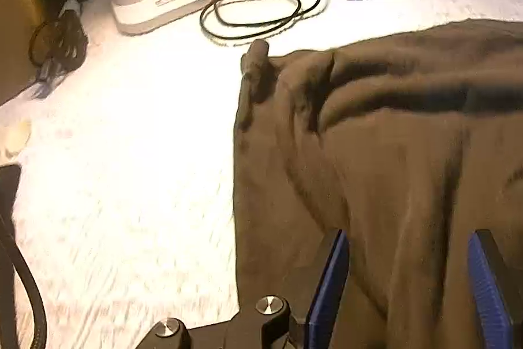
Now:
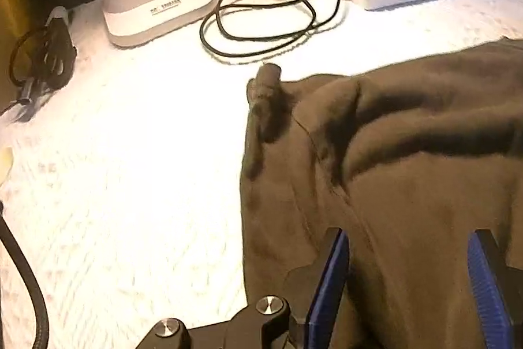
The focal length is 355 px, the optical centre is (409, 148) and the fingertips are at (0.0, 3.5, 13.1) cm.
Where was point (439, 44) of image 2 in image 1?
[410, 25]
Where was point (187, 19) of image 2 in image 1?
[188, 10]
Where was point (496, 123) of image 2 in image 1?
[451, 85]
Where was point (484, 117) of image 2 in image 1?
[441, 80]
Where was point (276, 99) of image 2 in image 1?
[265, 69]
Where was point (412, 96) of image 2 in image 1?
[378, 64]
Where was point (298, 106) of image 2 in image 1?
[282, 73]
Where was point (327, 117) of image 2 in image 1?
[306, 79]
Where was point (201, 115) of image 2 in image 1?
[200, 87]
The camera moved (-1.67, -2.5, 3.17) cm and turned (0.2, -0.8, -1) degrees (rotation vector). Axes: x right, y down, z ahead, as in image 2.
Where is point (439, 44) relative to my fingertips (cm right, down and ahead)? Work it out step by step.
Same point in image 1: (410, 25)
Lens distortion: small
Corrected for the turn = (410, 25) rotated by (-0.2, 0.8, 1) degrees = (417, 26)
Disparity in x = 417 − 439 = -22 px
Pixels from centre = 417 − 409 = 8 px
Depth = (focal length × move right − pixels from centre × move ahead) ÷ disparity = (355 × (-1.67) − 8 × 3.17) ÷ (-22) = (-592.85 − 25.36) ÷ (-22) = -618.21 ÷ (-22) = 28.1 cm
Right of the camera ≈ 2.5 cm
Down from the camera ≈ -8.5 cm
From the fingertips = (right, down, depth) − fingertips = (2.5, -8.5, 28.1) − (0.0, 3.5, 13.1) = (2.5, -12.0, 15.0) cm
Would the fingertips close on that exact spot? no
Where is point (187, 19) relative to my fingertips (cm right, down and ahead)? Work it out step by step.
Same point in image 1: (188, 10)
Lens distortion: too large to triangulate
Estimated depth ≈ 22.9 cm
Right of the camera ≈ -17.7 cm
Down from the camera ≈ -10.3 cm
From the fingertips = (right, down, depth) − fingertips = (-17.7, -10.3, 22.9) − (0.0, 3.5, 13.1) = (-17.7, -13.8, 9.8) cm
Would the fingertips close on that exact spot? no
